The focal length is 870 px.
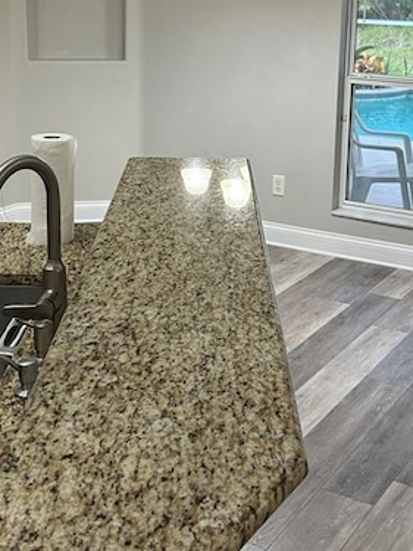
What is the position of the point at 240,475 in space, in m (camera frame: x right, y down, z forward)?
(0.04, 0.24, 1.10)

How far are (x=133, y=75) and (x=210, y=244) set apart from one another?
351 centimetres

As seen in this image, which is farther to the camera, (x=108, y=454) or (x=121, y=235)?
(x=121, y=235)

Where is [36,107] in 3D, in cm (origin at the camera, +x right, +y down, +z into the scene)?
(-104, -102, 521)

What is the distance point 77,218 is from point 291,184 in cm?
138

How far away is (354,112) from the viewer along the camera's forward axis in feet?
16.1

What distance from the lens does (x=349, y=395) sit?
355 cm

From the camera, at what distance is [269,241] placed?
17.3ft

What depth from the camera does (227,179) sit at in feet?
8.22

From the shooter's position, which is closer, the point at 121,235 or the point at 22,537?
the point at 22,537

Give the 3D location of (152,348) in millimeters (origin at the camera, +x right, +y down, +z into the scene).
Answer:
(-86, 113, 1420)

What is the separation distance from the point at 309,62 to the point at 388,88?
466mm

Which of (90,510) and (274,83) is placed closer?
(90,510)

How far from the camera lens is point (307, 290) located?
15.0 ft

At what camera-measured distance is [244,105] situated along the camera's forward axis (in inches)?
197

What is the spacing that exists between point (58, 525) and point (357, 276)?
3.91m

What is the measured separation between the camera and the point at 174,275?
174 centimetres

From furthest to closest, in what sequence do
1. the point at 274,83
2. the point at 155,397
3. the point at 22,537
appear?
1. the point at 274,83
2. the point at 155,397
3. the point at 22,537

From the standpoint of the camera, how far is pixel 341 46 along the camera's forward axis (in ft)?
15.4

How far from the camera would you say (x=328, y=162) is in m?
4.92

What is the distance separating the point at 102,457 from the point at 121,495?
0.27 feet

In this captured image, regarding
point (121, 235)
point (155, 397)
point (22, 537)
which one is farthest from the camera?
point (121, 235)

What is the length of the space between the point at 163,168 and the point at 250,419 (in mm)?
1486
